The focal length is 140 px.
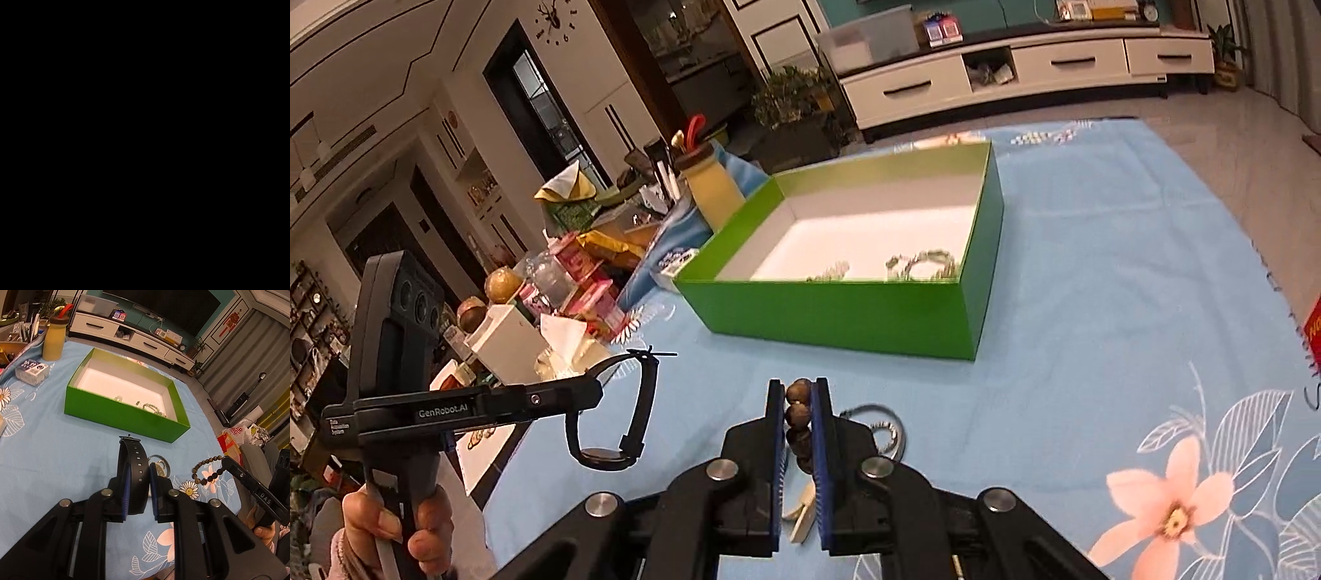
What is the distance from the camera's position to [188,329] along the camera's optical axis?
168.6 cm

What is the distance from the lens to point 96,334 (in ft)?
4.31

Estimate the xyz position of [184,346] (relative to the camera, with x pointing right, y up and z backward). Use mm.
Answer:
(689, 1493, -1902)

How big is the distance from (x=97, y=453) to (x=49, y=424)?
0.360ft

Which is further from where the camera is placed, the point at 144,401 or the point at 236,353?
the point at 236,353

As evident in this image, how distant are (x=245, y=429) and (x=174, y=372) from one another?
1.57m

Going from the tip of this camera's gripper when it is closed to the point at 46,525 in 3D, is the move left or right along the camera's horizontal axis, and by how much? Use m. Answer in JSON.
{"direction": "left", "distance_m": 0.044}

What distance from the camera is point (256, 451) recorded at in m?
0.97

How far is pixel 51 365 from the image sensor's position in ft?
0.94

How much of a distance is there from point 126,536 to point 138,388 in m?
0.40

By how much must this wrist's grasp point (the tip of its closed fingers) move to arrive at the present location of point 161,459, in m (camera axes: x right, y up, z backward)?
(0.043, -0.024, -0.175)

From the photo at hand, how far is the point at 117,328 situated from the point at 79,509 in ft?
6.25

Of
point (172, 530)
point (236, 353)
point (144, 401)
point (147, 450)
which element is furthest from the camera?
point (236, 353)

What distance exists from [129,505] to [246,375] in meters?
2.64

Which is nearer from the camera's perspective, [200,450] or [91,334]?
[200,450]

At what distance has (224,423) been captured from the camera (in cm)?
189.3

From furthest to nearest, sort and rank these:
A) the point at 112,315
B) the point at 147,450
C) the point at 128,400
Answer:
the point at 112,315 > the point at 128,400 > the point at 147,450

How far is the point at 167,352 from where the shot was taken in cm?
180.2

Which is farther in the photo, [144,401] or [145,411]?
[144,401]

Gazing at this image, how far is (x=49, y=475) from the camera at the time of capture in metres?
0.17

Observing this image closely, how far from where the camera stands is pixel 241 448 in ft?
2.88

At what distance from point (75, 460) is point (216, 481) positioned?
0.40 m

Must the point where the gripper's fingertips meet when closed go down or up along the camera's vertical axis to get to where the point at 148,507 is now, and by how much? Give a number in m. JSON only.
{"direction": "down", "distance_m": 0.101}

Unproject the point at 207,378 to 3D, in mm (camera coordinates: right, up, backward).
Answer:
(1299, 1153, -2463)

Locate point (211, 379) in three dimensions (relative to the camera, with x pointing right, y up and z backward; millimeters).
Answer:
(1353, 1102, -2369)

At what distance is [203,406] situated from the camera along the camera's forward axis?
191.2cm

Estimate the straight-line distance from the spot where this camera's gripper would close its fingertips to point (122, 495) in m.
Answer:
0.05
